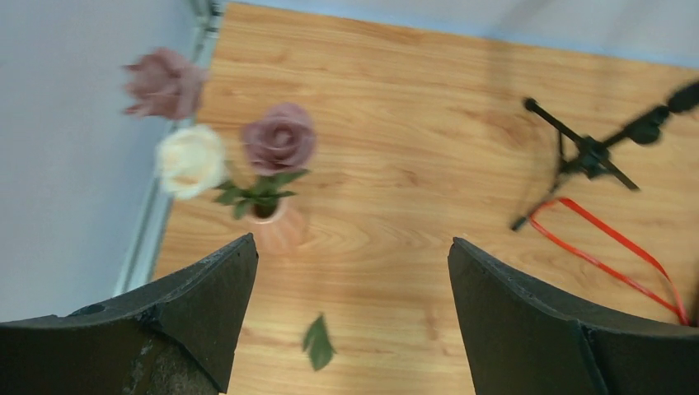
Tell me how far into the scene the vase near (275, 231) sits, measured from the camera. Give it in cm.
32.4 cm or so.
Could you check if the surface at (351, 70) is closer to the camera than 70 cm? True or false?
True
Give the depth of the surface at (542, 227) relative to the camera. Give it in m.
Depth: 0.451 m.
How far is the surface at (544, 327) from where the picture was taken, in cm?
Roughly 7.5 cm from the viewpoint.
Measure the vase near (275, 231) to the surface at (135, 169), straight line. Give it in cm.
roughly 24.5 cm
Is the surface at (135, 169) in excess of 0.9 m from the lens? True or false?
False
